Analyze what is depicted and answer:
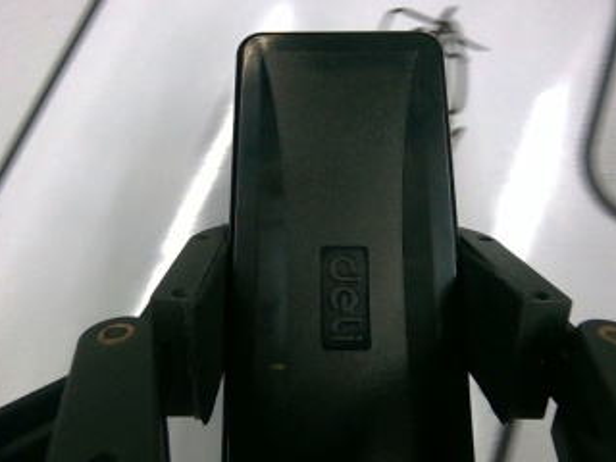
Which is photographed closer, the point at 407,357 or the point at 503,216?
the point at 407,357

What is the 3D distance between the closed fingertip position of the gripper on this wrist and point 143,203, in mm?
60

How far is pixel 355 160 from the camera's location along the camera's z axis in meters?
0.08

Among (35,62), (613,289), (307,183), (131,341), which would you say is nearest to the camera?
(131,341)

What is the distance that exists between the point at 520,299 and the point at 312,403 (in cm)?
3.9

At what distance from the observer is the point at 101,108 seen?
0.13 metres

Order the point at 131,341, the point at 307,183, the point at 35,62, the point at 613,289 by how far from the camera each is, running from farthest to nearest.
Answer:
the point at 35,62, the point at 613,289, the point at 307,183, the point at 131,341

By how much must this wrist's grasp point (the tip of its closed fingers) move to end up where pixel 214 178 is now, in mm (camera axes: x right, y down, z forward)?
(-36, -23, 11)

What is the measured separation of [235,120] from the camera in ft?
0.28

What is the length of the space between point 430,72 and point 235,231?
2.06 inches

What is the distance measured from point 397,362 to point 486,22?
112 millimetres

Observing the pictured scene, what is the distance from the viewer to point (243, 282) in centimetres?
8.0

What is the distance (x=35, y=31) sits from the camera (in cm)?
14.0

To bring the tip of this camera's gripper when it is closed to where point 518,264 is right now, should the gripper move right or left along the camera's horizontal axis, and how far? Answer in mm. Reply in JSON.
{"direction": "right", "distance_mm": 29}

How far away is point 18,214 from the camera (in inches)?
4.93

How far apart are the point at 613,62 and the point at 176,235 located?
0.471 ft

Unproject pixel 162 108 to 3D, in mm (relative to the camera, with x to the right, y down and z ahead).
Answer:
(-45, -38, 130)

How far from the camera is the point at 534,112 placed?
0.410 feet

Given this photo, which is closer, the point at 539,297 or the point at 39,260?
the point at 539,297

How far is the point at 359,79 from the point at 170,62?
0.245 feet

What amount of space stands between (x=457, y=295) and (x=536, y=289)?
0.02 metres

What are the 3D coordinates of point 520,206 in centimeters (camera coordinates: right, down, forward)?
(6.1, -0.7, 11.9)

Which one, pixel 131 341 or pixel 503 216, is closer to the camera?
pixel 131 341

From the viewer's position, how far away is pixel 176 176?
12.5 centimetres

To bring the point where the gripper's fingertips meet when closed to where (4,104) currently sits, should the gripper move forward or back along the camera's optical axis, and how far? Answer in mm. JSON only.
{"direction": "forward", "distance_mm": 21}

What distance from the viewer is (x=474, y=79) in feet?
0.42

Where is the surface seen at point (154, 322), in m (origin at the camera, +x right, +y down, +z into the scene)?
(-0.024, 0.014, 0.065)
